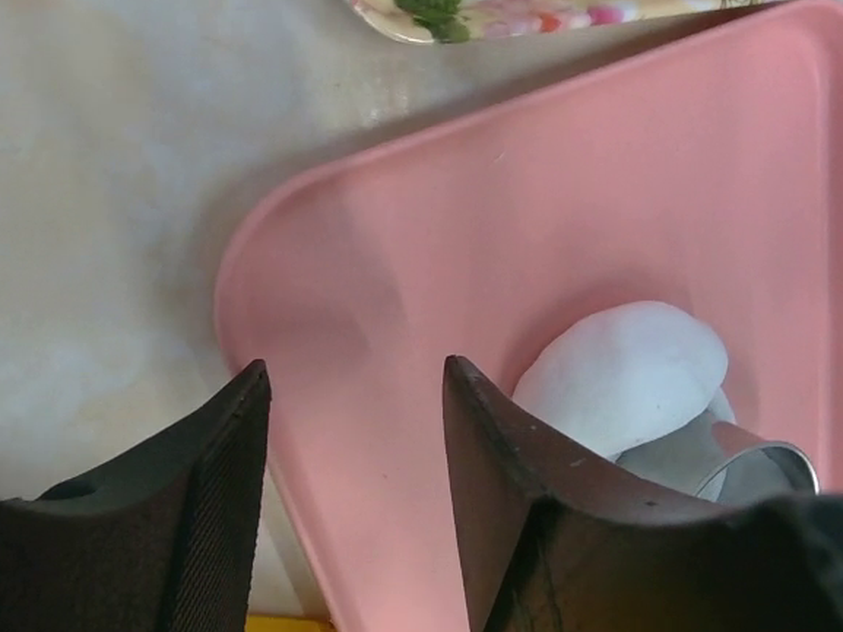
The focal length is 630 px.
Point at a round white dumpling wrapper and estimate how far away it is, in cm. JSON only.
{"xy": [618, 384], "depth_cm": 17.6}
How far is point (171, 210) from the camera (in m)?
0.15
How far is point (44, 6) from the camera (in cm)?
12.8
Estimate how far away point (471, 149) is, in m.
0.17
